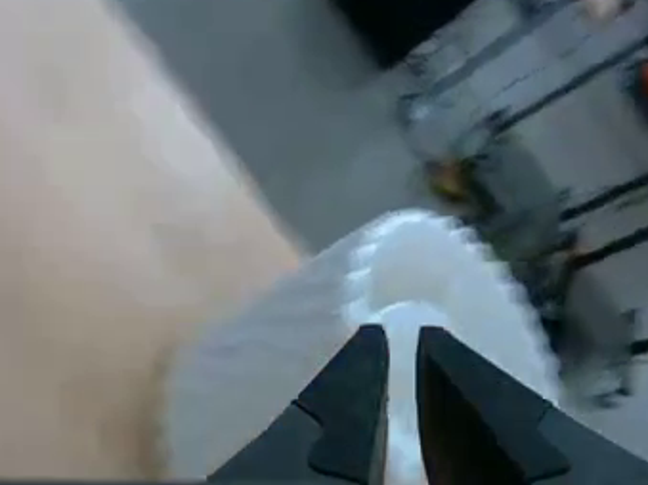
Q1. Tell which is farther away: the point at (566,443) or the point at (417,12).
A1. the point at (417,12)

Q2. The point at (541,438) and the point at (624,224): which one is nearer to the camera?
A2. the point at (541,438)

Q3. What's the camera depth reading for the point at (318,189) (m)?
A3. 2.07m

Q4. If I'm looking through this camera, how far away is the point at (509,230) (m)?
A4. 2.73m

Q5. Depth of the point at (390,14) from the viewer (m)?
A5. 2.49m

